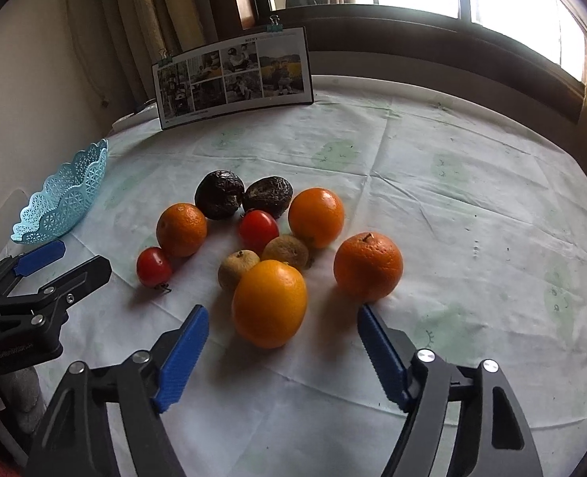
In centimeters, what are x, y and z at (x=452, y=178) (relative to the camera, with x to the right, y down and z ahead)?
(15.6, -5.9, 19.7)

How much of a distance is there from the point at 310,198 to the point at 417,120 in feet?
0.85

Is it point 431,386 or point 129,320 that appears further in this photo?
point 129,320

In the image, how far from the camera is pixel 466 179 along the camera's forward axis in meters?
0.20

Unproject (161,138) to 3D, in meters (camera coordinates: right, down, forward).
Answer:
(-0.234, -0.180, 0.363)

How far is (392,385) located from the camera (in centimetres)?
6.8

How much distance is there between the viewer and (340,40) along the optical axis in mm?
536

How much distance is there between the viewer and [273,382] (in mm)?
110

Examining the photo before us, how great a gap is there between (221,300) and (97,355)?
0.11m

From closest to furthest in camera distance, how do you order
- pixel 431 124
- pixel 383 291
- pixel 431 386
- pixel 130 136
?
pixel 431 386 < pixel 383 291 < pixel 431 124 < pixel 130 136

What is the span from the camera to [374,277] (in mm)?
116

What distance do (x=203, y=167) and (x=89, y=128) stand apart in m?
0.85

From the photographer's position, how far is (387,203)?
183 millimetres

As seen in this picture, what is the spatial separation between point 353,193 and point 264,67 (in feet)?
0.97

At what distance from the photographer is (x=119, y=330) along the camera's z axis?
134mm

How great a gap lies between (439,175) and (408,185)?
0.04 m

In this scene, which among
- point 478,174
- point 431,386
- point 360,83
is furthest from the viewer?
point 360,83

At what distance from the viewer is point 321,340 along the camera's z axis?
0.403 feet

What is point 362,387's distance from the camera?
0.10 m

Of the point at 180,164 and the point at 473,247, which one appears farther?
the point at 180,164

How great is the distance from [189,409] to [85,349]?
0.10 meters

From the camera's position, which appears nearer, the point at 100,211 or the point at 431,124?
the point at 100,211

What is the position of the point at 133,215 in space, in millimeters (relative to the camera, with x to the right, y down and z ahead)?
(-170, -25, 218)
